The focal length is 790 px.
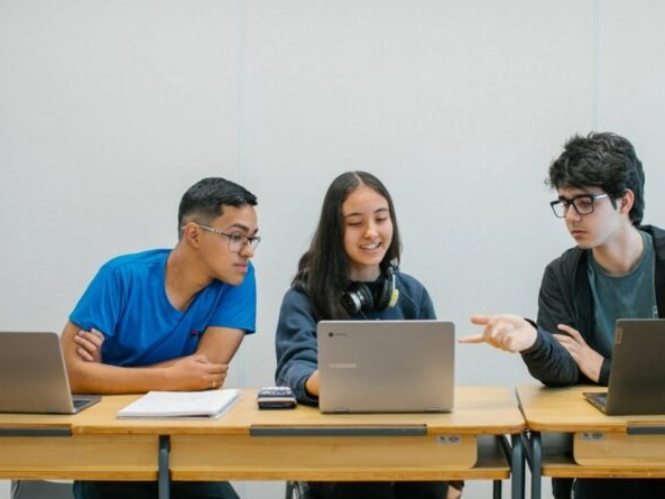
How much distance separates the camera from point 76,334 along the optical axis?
7.83 feet

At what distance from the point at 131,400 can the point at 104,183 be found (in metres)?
1.60

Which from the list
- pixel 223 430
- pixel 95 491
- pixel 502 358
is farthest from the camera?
pixel 502 358

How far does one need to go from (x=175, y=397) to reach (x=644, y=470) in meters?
1.19

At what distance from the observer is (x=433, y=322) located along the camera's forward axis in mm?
1783

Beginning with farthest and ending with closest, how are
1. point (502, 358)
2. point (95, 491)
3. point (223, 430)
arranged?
1. point (502, 358)
2. point (95, 491)
3. point (223, 430)

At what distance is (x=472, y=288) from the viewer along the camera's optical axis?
3440mm

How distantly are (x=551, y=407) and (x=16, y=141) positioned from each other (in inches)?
105

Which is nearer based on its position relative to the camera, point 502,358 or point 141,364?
point 141,364

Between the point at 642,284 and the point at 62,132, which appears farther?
the point at 62,132

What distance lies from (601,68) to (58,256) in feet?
8.23

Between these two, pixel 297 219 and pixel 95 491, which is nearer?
pixel 95 491

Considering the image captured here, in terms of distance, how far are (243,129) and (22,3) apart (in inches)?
44.7

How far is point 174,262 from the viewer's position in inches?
99.9

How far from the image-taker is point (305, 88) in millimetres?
3449

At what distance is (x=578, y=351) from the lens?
220 centimetres

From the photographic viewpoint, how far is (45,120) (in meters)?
3.56

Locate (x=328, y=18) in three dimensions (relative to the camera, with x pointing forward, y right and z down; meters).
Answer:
(3.43, -0.02, -1.00)

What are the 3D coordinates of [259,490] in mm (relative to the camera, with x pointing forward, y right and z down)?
(3537, -322, 1067)

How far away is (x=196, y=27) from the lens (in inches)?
137

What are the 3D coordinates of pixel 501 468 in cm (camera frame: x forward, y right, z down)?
(186, 40, 52)

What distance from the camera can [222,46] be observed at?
11.4 feet

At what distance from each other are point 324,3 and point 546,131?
110cm
